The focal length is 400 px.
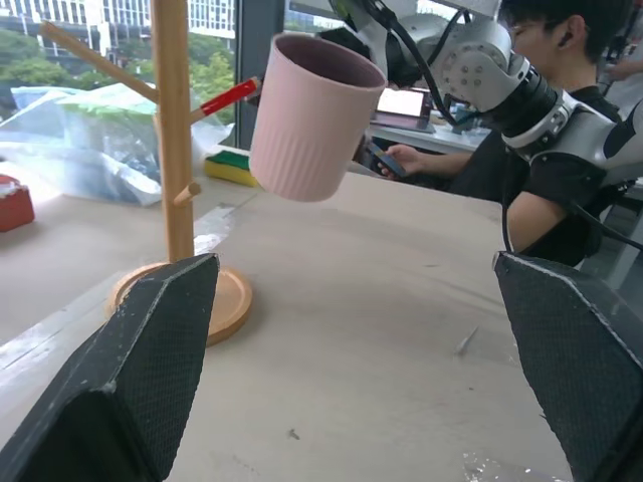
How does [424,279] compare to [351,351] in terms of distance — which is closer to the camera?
[351,351]

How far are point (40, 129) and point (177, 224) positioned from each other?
13.85 inches

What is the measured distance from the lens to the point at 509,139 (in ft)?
1.31

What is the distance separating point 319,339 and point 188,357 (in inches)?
10.80

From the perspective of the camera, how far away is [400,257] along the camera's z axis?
0.49m

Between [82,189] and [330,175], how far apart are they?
39.4cm

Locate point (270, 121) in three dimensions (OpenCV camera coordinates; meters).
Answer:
(-0.038, -0.090, 0.294)

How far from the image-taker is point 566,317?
73 millimetres

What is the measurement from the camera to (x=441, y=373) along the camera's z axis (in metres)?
0.33

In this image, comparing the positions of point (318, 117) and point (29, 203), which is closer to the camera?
point (318, 117)

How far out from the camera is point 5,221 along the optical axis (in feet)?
1.42

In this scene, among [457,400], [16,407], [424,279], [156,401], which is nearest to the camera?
[156,401]

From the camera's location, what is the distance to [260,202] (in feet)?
1.97

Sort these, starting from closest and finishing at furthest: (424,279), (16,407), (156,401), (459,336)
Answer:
(156,401) < (16,407) < (459,336) < (424,279)

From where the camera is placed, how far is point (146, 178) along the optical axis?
0.54 meters

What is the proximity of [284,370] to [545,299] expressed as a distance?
256 millimetres

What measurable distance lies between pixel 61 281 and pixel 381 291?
1.022 ft

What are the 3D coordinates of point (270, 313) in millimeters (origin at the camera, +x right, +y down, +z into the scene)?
(-47, 67, 369)

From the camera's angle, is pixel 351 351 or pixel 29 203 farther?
pixel 29 203

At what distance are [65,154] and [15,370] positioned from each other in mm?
338

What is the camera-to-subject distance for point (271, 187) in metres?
0.32

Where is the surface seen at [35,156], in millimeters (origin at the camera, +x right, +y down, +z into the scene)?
(-367, -111, 501)

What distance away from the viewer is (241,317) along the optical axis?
34.5 centimetres
